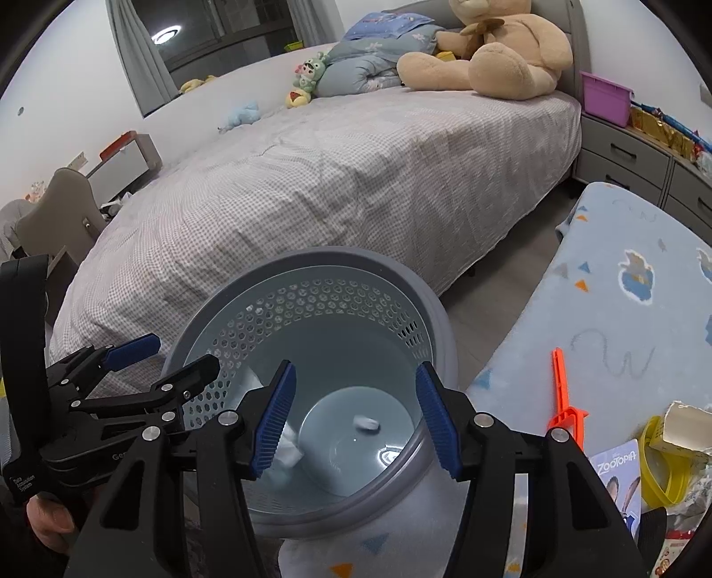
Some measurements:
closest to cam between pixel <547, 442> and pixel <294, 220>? Pixel <547, 442>.
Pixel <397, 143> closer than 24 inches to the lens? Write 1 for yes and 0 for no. 1
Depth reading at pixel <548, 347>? 6.7 inches.
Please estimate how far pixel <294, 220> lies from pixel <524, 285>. 27.8 inches.
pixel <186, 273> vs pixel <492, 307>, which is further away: Pixel <492, 307>.
